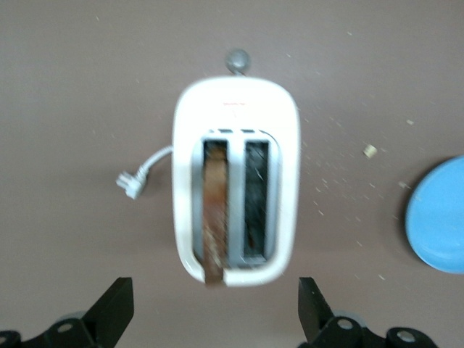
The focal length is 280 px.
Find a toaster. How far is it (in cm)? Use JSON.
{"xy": [235, 109], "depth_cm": 26.6}
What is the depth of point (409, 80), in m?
0.421
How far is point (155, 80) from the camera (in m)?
0.412
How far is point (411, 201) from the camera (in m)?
0.446
